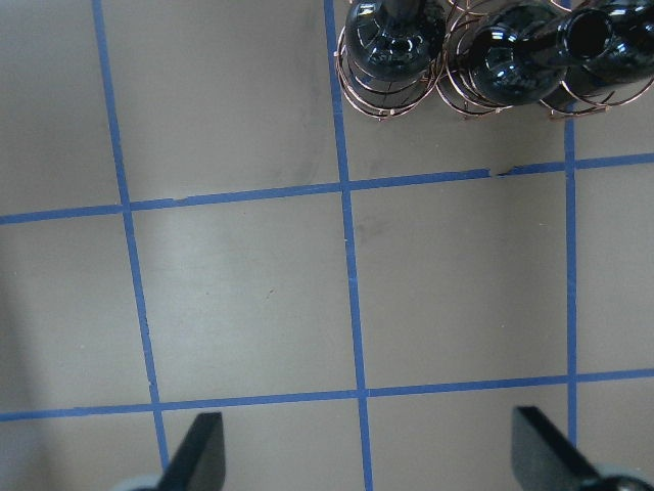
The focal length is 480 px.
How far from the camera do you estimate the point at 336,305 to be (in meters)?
0.539

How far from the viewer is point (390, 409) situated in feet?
1.823

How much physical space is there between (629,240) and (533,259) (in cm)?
10.3

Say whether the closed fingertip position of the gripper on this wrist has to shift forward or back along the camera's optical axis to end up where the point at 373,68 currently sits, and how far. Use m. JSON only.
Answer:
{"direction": "forward", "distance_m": 0.182}

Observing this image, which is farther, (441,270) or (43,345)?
(43,345)

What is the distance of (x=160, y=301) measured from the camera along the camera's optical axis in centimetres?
54.7

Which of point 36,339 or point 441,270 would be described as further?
point 36,339

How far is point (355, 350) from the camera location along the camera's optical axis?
546 millimetres

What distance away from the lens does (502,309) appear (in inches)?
20.91

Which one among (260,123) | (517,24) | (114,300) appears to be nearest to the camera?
(517,24)

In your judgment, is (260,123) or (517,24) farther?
(260,123)

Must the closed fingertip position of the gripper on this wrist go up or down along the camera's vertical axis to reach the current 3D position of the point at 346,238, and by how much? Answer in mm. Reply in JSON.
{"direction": "up", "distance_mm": 65}

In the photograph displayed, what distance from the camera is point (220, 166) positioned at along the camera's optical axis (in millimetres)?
519

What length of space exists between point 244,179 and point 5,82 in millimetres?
281

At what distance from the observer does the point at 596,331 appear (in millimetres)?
530

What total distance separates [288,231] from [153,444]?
1.021 feet

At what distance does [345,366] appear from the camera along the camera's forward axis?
1.804 ft

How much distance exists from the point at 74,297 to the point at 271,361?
0.241 m

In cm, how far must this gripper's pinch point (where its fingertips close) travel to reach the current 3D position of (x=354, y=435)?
43.6

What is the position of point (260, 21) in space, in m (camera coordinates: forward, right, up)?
(0.493, -0.072, 0.232)

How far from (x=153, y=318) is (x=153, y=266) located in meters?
0.062

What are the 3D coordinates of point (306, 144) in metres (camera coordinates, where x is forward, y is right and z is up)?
(0.511, -0.025, 0.108)

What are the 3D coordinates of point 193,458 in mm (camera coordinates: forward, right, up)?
(117, -33, -53)

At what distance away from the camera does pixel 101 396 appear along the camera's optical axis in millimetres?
570

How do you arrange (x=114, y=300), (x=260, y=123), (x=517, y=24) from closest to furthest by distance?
1. (x=517, y=24)
2. (x=260, y=123)
3. (x=114, y=300)

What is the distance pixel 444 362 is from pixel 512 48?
0.347 metres

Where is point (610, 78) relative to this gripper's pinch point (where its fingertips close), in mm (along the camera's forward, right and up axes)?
(175, 188, 176)
